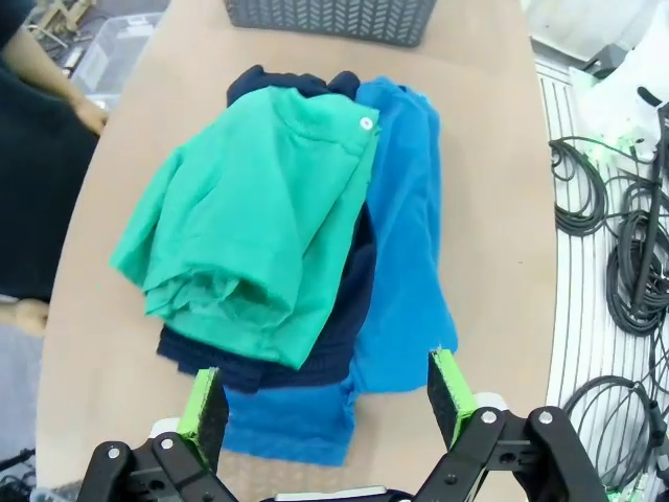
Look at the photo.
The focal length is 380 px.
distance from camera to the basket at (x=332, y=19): 43.5 centimeters
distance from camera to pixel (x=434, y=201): 37.2 centimeters
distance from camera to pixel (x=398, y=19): 41.6 centimeters
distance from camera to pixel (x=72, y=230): 38.9 centimeters
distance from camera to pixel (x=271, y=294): 21.4 centimeters
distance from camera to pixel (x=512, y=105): 45.5 centimeters
